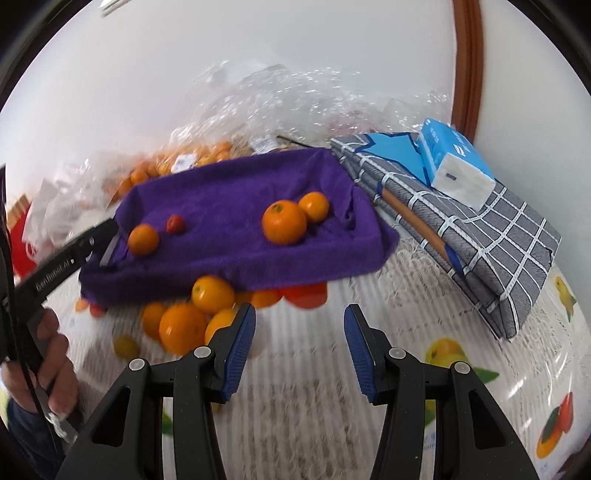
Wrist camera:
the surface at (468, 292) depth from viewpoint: 165 millimeters
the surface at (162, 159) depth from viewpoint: 384 millimeters
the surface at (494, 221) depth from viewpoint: 216 millimeters
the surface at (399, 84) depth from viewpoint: 376 millimeters
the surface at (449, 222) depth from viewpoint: 175 millimeters
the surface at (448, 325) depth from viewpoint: 155 millimeters
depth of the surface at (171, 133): 392 millimeters
